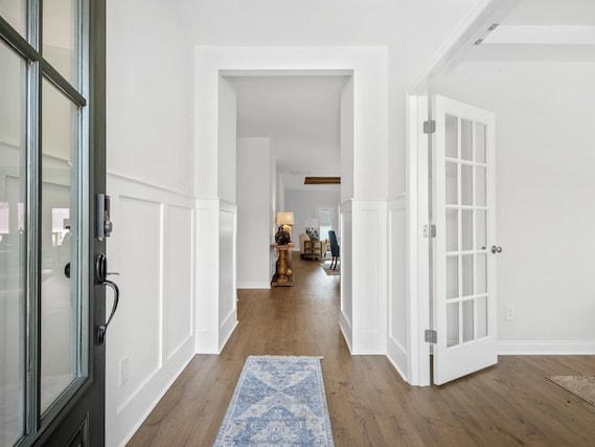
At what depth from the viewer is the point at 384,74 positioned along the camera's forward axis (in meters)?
2.87

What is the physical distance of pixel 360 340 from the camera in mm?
2808

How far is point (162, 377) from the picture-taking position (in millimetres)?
2075

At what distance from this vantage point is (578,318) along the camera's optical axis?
2.90 meters

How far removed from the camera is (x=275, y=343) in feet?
9.84

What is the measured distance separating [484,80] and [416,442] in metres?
2.69

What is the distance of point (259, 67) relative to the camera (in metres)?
2.86

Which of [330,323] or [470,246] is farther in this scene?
[330,323]

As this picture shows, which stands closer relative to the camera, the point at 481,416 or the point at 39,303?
the point at 39,303

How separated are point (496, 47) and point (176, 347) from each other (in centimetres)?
318

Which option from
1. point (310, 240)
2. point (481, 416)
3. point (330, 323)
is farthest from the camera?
point (310, 240)

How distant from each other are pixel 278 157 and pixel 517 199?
5.05 m

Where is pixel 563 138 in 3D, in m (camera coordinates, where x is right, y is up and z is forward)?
(2.16, 0.69, 2.90)

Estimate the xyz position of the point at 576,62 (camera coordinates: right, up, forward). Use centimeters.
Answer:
(227, 131, 290)

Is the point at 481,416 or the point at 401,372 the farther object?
the point at 401,372

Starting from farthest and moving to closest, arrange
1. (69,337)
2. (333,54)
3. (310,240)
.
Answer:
(310,240)
(333,54)
(69,337)

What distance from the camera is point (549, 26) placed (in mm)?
2594

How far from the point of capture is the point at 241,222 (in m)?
5.93

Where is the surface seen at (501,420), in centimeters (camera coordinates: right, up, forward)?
(106, -102, 185)

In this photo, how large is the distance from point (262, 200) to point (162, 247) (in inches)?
155

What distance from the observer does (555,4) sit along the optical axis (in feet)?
7.62

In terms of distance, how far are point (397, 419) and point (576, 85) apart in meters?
2.96

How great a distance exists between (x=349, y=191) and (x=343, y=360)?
1.40 m
